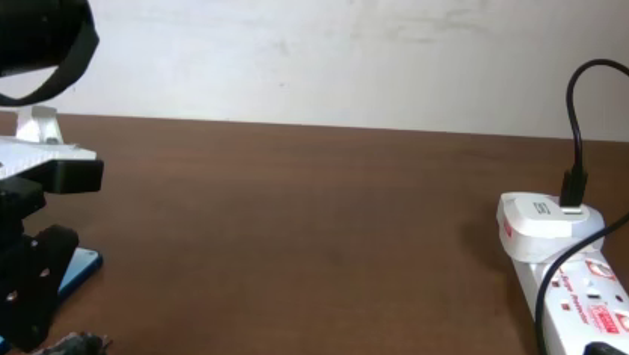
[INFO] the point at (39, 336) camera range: 30.0 cm
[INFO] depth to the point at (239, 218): 44.2 cm
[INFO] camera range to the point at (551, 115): 59.3 cm
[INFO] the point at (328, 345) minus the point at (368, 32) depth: -25.6 cm
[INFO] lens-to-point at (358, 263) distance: 38.7 cm
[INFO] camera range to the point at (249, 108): 62.8 cm
